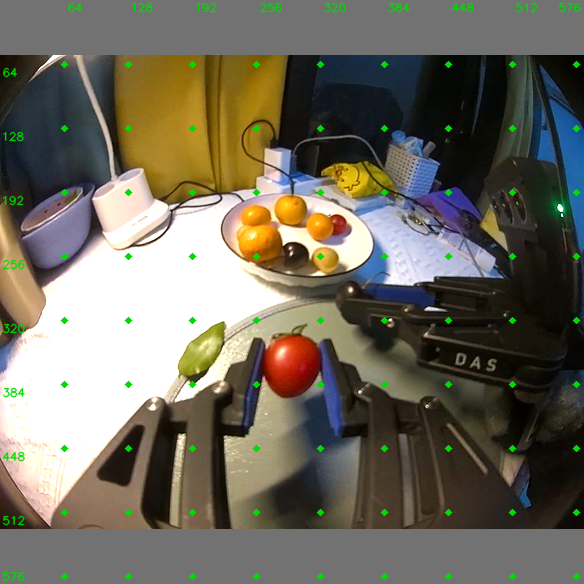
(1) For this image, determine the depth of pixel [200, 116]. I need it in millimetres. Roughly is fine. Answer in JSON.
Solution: {"result_mm": 229}
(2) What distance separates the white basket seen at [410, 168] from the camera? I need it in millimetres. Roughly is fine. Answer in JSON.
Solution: {"result_mm": 375}
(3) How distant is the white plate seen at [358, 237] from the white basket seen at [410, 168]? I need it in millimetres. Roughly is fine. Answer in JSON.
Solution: {"result_mm": 278}
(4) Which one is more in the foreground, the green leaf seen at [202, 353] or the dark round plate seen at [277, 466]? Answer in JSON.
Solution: {"result": "dark round plate"}
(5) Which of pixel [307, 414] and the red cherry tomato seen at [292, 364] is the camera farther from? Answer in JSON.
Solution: {"result": "pixel [307, 414]"}
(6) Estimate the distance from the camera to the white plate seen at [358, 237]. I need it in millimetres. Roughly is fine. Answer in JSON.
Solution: {"result_mm": 268}
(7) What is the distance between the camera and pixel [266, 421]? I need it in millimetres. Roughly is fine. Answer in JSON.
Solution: {"result_mm": 130}
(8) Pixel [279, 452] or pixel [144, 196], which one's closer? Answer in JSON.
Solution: {"result": "pixel [279, 452]"}
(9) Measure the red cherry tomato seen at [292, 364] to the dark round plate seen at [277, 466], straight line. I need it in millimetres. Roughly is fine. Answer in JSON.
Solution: {"result_mm": 77}
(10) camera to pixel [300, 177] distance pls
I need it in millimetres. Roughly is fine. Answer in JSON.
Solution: {"result_mm": 379}
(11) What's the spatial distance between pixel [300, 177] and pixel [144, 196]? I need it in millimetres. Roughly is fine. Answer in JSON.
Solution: {"result_mm": 275}
